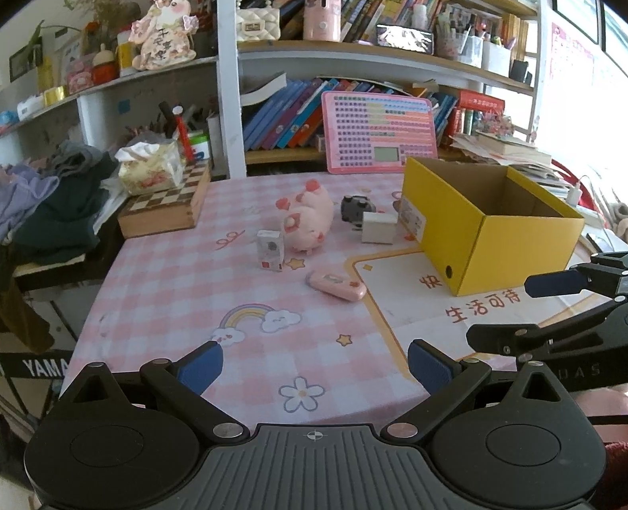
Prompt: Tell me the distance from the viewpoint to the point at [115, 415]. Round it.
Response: 5 centimeters

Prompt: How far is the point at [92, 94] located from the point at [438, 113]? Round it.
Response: 103 centimeters

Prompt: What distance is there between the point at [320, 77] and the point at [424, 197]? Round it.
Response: 49 centimeters

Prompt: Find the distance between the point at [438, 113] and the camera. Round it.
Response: 79 centimeters

